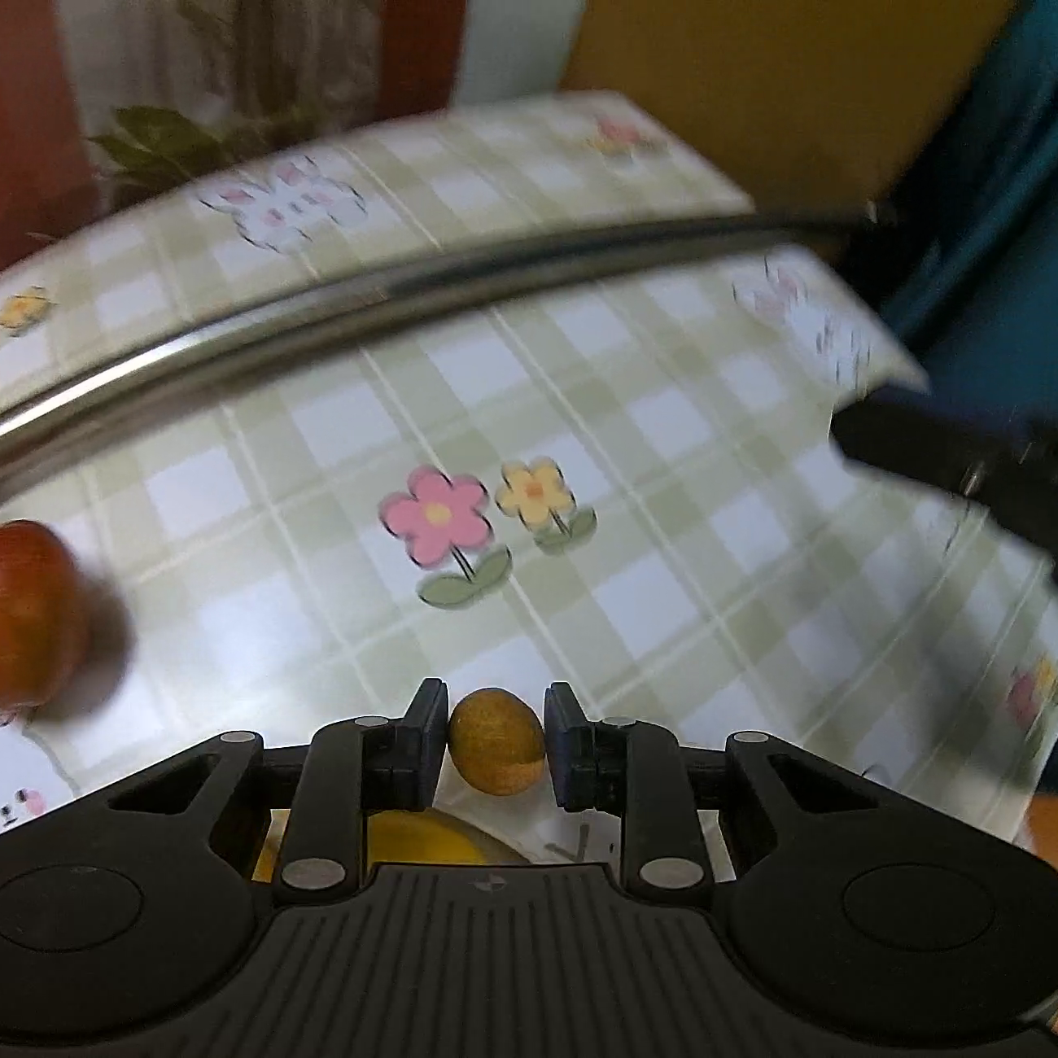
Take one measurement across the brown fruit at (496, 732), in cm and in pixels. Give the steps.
Actual size: about 2.5 cm
Edge pixels: (496, 688), (496, 795)
Apparent size = 795 - 688 = 107 px
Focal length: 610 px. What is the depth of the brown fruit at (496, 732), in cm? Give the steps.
Depth = focal length * actual size / apparent size = 610 * 2.5 / 107 = 14.3 cm
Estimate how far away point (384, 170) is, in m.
0.305
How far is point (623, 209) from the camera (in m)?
0.320
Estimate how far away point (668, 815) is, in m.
0.072
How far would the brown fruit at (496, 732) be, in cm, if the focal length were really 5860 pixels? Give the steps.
Depth = focal length * actual size / apparent size = 5860 * 2.5 / 107 = 136.9 cm
